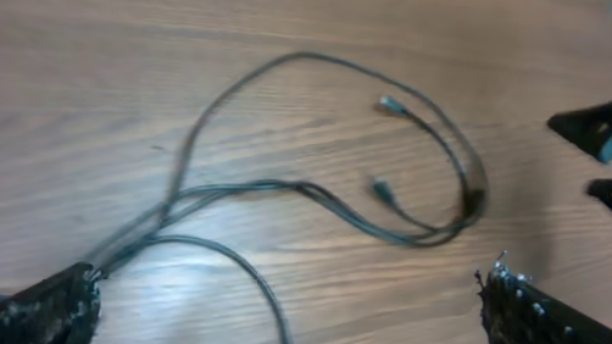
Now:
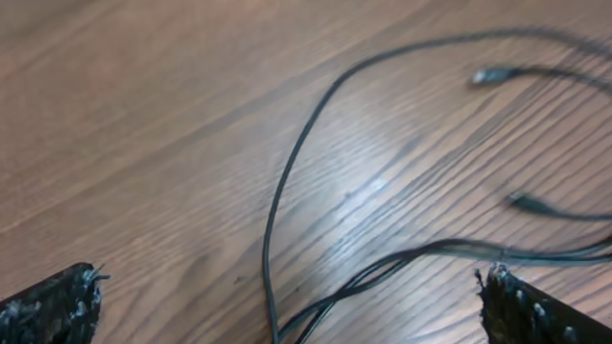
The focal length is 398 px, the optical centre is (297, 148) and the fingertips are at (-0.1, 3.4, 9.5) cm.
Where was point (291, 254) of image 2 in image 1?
[209, 149]
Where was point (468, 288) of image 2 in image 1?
[323, 230]
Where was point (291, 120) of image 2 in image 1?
[247, 60]
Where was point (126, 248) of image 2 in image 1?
[68, 78]
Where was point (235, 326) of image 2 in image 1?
[138, 180]
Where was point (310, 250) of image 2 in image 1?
[224, 153]
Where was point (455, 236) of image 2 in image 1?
[328, 192]
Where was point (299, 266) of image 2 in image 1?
[210, 160]
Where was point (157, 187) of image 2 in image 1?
[119, 49]
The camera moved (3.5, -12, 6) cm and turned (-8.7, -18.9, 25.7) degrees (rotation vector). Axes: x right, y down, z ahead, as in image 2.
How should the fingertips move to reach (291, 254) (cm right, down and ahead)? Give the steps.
Match in image 1: (209, 149)
Lens distortion: small
With the camera's turn undone = (209, 149) rotated by (8.7, 18.9, -25.7) degrees = (333, 99)
Shift in y = 99 − 254 = -155 px
Pixels from centre = 99 − 148 = -49 px
Depth = (focal length × move down − pixels from centre × move ahead) / shift = (398 × (-12) − (-49) × 6) / (-155) = (-4776 − (-294)) / (-155) = -4482 / (-155) = 28.9 cm
Right of the camera = (x − centre x) × depth / focal length = (291 − 297) × 28.9 / 398 = -0.4 cm
Down from the camera = (y − centre y) × depth / focal length = (254 − 148) × 28.9 / 398 = 7.7 cm
Offset = (right, down, depth) − fingertips = (-0.4, 7.7, 28.9) − (-0.1, 3.4, 9.5) = (-0.3, 4.3, 19.4) cm
If I closed now, would that point be between the fingertips? no
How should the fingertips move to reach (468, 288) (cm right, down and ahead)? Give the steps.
Match in image 1: (323, 230)
Lens distortion: small
With the camera's turn undone = (323, 230) rotated by (8.7, 18.9, -25.7) degrees = (480, 123)
Shift in y = 123 − 288 = -165 px
Pixels from centre = 123 − 148 = -25 px
Depth = (focal length × move down − pixels from centre × move ahead) / shift = (398 × (-12) − (-25) × 6) / (-165) = (-4776 − (-150)) / (-165) = -4626 / (-165) = 28.0 cm
Right of the camera ≈ 12.2 cm
Down from the camera ≈ 10.0 cm
Offset = (right, down, depth) − fingertips = (12.2, 10.0, 28.0) − (-0.1, 3.4, 9.5) = (12.3, 6.6, 18.5) cm
If I closed now, would that point be between the fingertips? no
